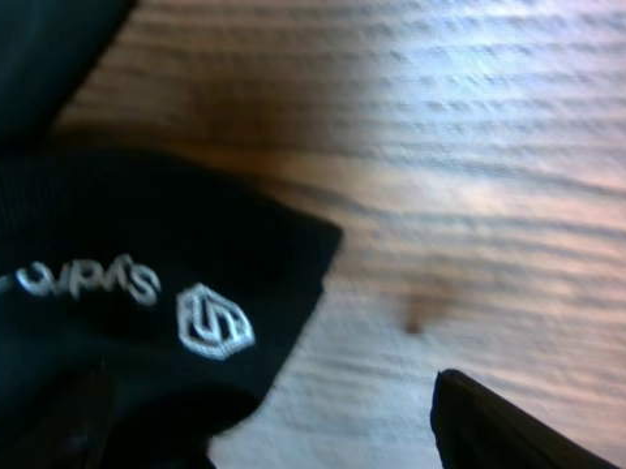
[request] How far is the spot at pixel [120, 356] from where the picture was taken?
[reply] 93 millimetres
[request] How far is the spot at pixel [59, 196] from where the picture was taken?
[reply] 77 millimetres
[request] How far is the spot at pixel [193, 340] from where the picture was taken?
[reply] 97 millimetres
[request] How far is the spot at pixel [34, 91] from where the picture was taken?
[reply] 92 millimetres
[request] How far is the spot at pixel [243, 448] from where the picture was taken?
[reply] 126 millimetres
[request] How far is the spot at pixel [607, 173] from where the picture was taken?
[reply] 100 millimetres
